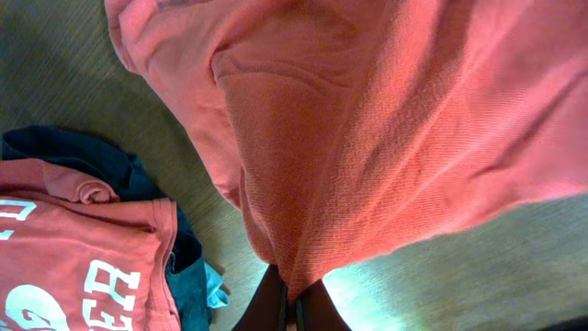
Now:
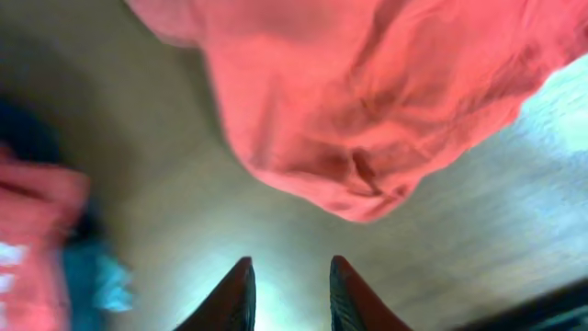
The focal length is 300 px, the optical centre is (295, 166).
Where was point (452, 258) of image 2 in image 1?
[553, 253]
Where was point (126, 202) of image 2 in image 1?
[214, 218]
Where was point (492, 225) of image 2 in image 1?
out of view
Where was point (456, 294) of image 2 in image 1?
[560, 289]
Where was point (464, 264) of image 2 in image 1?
[569, 258]
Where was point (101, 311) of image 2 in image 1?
[206, 308]
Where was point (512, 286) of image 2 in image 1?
out of view
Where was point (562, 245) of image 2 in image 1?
out of view
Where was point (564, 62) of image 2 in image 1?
out of view
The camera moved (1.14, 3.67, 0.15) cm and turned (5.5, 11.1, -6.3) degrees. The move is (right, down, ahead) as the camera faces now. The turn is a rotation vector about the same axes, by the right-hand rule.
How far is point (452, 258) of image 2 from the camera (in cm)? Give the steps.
In image 1: (553, 253)
Lens distortion: small
Without the rotation = (553, 253) rotated by (-5.5, -11.1, 6.3) degrees = (461, 294)
Disparity in y = 294 - 258 = 36 px
Pixels from centre = 294 - 166 = 128 px
Depth = (focal length · move down - pixels from centre · move ahead) / disparity = (300 · 3.67 - 128 · 0.15) / 36 = (1101 - 19.2) / 36 = 1081.8 / 36 = 30.0 cm
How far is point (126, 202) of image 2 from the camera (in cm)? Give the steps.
In image 1: (214, 218)
Lens distortion: small
Without the rotation = (214, 218) rotated by (-5.5, -11.1, 6.3) degrees = (137, 240)
Disparity in y = 240 - 202 = 38 px
Pixels from centre = 240 - 166 = 74 px
Depth = (focal length · move down - pixels from centre · move ahead) / disparity = (300 · 3.67 - 74 · 0.15) / 38 = (1101 - 11.1) / 38 = 1089.9 / 38 = 28.7 cm
